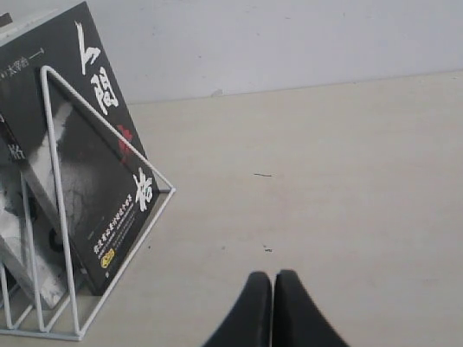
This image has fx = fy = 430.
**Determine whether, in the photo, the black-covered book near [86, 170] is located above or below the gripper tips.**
Above

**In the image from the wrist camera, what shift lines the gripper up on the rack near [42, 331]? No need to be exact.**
Left 18 centimeters, then down 15 centimeters

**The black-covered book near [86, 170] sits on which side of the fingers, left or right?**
Left

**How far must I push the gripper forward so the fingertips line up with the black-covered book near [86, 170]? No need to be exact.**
24 centimeters

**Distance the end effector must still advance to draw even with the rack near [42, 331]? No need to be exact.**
18 centimeters

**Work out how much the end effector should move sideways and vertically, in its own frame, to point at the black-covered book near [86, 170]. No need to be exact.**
Left 16 centimeters, then down 4 centimeters

